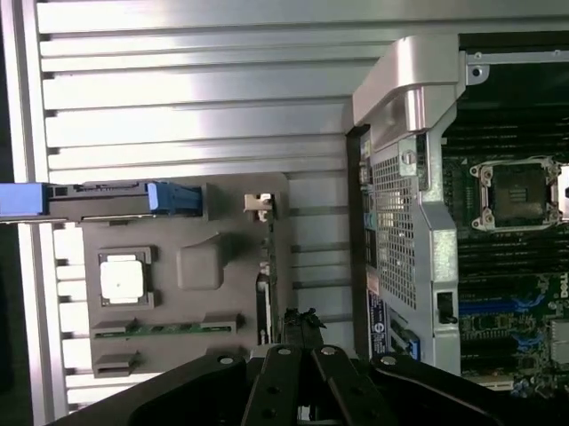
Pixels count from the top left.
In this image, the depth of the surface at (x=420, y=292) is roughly 0.233 m.
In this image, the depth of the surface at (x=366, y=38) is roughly 0.375 m.
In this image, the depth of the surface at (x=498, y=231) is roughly 0.368 m.
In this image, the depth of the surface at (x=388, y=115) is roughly 0.270 m.
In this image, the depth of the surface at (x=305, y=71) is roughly 0.375 m.
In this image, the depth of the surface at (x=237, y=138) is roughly 0.376 m.
